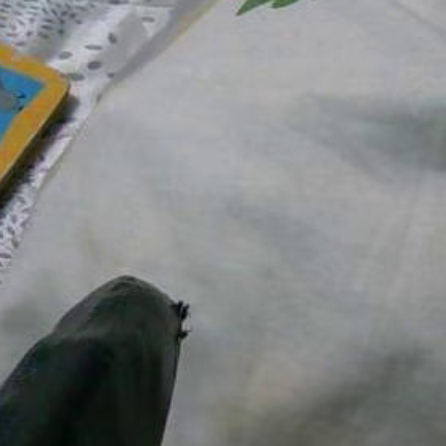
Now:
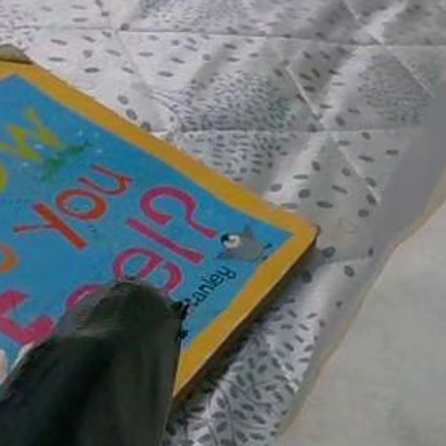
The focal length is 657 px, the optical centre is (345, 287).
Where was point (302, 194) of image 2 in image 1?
[92, 66]
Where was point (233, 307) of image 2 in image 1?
out of view
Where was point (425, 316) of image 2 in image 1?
[117, 148]
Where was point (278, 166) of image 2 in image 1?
[70, 33]
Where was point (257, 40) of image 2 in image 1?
out of view
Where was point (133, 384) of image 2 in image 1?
on the gripper
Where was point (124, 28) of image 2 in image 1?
out of view
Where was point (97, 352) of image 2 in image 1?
on the gripper
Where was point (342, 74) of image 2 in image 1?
out of view
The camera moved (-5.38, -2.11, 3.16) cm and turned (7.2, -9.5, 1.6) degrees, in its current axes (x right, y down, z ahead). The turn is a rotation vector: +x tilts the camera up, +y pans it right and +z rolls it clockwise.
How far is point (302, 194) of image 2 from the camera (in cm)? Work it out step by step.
Match in image 1: (92, 66)
Lens distortion: small
Corrected for the turn = (92, 66) rotated by (-7.2, 9.5, -1.6) degrees = (212, 168)
Disparity in x = 212 - 302 = -90 px
Pixels from centre = 212 - 345 = -133 px
Depth = (focal length × move right - pixels from centre × move ahead) / disparity = (657 × (-5.38) - (-133) × 3.16) / (-90) = (-3534.66 - (-420.28)) / (-90) = -3114.38 / (-90) = 34.6 cm
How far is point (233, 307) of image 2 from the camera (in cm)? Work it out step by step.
Match in image 1: out of view, so can't triangulate
Depth by eye ≈ 26.8 cm
